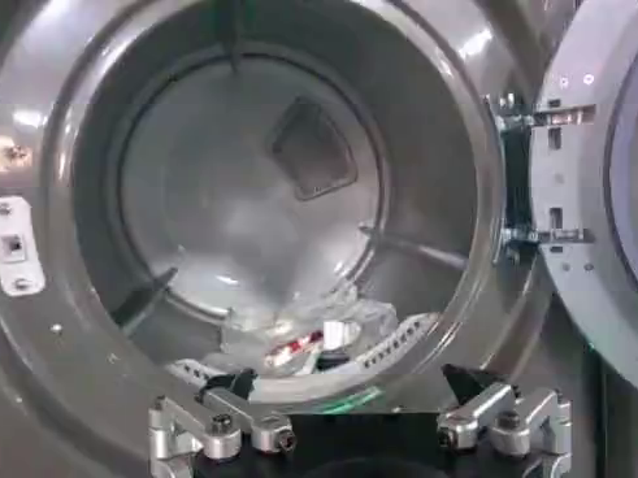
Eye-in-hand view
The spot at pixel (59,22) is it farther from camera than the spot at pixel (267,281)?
nope
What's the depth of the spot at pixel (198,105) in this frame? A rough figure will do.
0.23 metres
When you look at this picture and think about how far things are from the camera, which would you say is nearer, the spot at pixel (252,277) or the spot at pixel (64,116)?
the spot at pixel (64,116)
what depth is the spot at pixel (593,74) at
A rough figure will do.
0.16 metres
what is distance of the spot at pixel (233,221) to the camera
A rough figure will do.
0.25 metres
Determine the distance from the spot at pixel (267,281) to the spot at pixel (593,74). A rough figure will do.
0.18 metres
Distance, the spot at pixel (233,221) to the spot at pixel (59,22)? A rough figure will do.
0.12 metres
